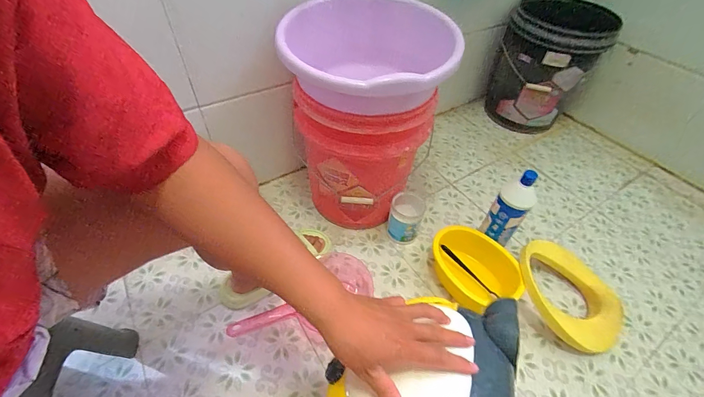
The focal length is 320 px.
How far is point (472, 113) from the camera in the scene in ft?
4.042

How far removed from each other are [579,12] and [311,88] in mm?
919

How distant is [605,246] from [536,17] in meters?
0.713

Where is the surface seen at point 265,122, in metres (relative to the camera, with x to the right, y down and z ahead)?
(-0.223, -0.196, 0.833)

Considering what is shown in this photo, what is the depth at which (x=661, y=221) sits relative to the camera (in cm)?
94.2

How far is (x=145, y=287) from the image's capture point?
75.7cm

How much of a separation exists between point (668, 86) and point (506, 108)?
52.4cm

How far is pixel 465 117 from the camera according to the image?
1227 millimetres

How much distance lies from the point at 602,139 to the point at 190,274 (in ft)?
4.798

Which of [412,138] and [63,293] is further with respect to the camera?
[412,138]

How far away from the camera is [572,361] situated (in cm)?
68.9

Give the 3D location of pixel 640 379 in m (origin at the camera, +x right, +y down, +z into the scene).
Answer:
(0.600, 0.375, 0.674)

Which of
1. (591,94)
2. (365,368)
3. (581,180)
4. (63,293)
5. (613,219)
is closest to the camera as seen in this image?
(365,368)

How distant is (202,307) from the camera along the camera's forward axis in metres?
0.725

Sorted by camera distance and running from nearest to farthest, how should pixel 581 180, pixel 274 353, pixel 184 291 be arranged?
1. pixel 274 353
2. pixel 184 291
3. pixel 581 180

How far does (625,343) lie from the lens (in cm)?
72.0

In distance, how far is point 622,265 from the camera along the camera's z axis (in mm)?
852

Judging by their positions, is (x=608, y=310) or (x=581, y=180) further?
(x=581, y=180)

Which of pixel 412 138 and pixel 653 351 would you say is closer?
pixel 412 138

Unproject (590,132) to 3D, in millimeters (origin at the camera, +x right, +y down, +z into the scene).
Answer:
(903, -250, 1229)

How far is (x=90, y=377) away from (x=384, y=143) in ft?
2.414

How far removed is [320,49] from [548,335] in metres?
0.958

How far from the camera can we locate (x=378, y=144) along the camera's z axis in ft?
2.095
